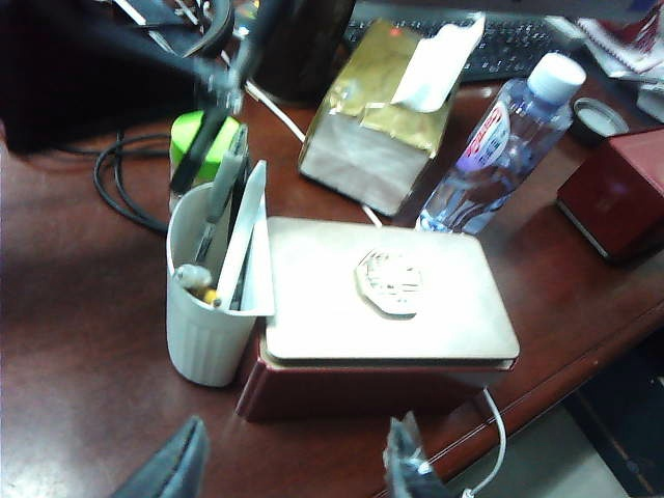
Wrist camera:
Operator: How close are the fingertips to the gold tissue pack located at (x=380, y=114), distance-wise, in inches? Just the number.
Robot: 12.9
